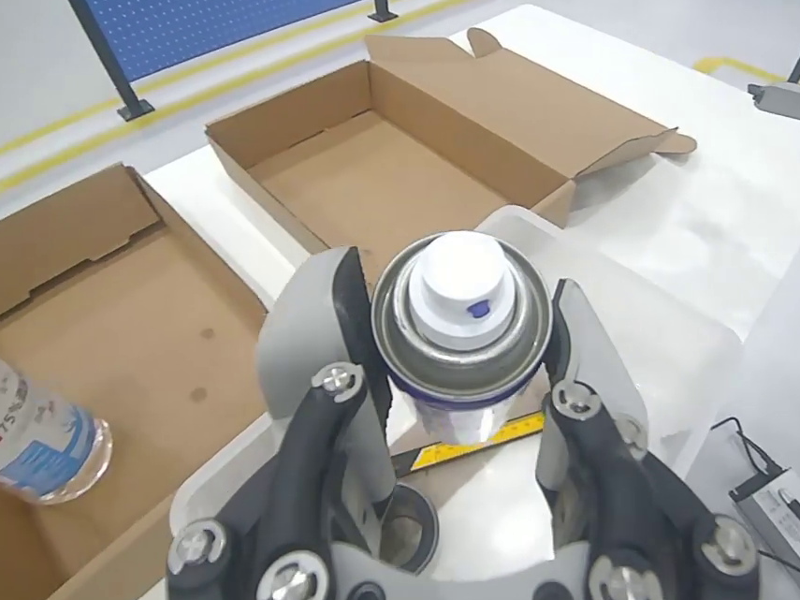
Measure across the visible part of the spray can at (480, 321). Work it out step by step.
Physical size ≈ 4.4 cm
Edge pixels: (393, 378), (543, 280)
Size in the image = √((543 - 393)² + (378 - 280)²) = 179 px
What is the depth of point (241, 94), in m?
2.04
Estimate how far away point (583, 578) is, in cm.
6.2
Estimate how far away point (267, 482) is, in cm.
8.3
